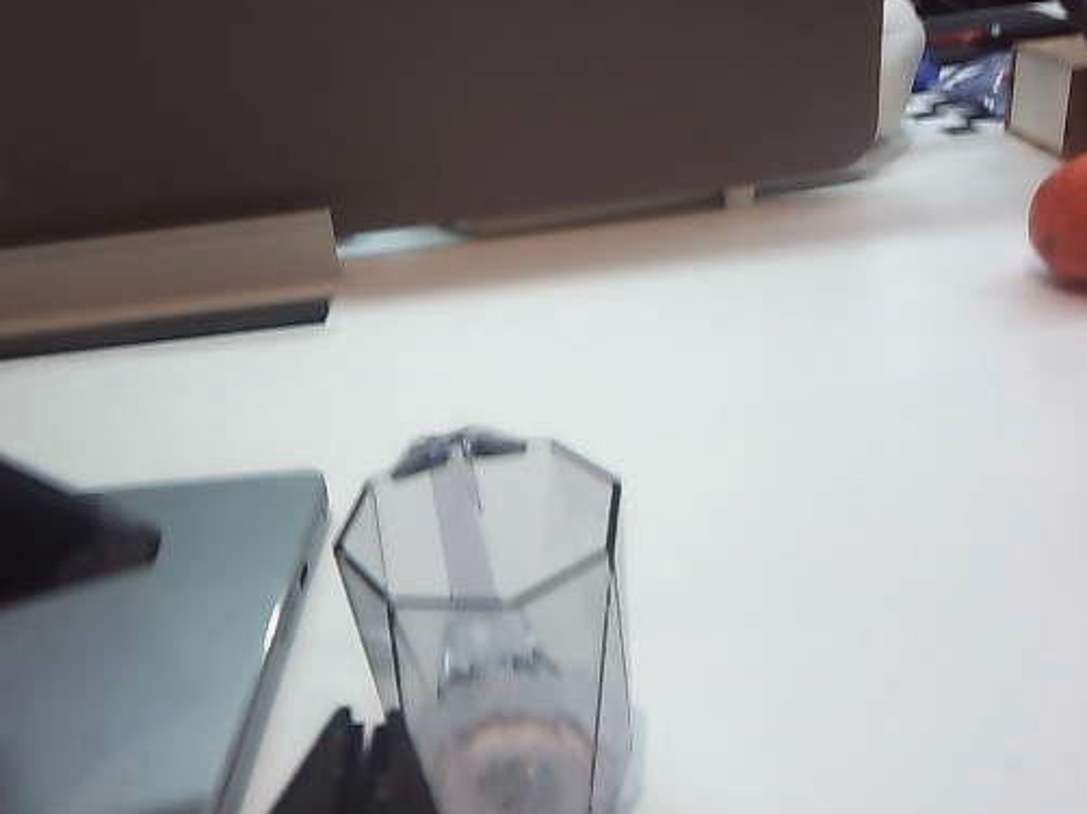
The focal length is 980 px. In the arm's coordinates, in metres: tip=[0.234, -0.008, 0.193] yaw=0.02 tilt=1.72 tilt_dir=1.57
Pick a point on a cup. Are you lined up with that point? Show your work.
Cup: at (494, 652)
Where the gripper would land, going straight down: below the image
Offset right in the image: about 0.001 m
Offset up in the image: about 0.141 m
Image right, in the arm's axes = (cos(yaw), sin(yaw)) = (cos(0.02), sin(0.02)) = (1.000, 0.020)
Image up, in the arm's axes = (-sin(yaw), cos(yaw)) = (-0.020, 1.000)
Move = offset right * image right + offset up * image up = 0.001 * (1.000, 0.020) + 0.141 * (-0.020, 1.000) = (-0.002, 0.141) m
Target = tip + move = (0.234, -0.008) + (-0.002, 0.141) = (0.232, 0.133) m
Distance to move = sqrt((-0.002)^2 + 0.141^2) = 0.141 m
Lined up (within 0.02 m)? 0.141 >= 0.02, so no
